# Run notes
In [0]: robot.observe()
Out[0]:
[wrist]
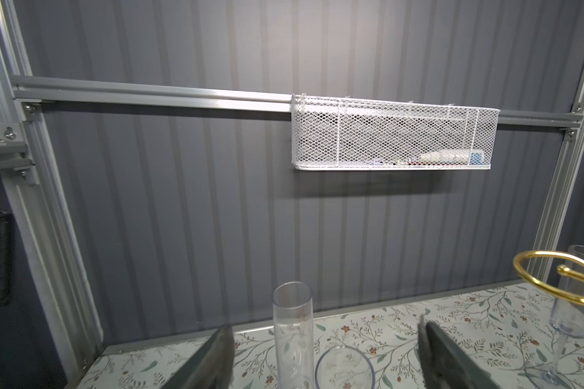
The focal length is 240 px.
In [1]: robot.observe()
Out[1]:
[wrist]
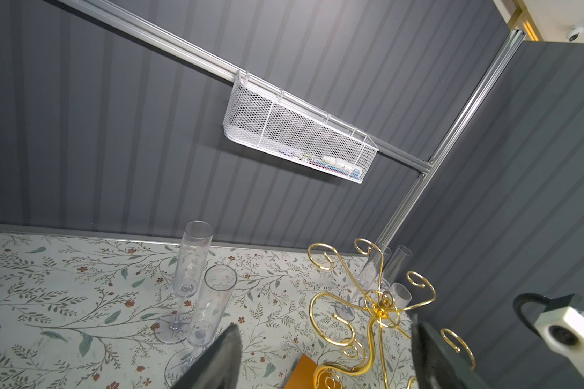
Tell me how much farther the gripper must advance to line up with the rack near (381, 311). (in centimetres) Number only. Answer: 16.7
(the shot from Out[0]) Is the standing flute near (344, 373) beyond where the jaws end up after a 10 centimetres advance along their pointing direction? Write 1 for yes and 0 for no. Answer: 0
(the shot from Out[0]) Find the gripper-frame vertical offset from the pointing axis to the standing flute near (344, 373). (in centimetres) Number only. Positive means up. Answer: -11.3
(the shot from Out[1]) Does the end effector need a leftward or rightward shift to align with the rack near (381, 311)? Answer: right
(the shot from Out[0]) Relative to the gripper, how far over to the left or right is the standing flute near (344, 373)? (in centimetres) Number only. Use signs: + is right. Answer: +1.6
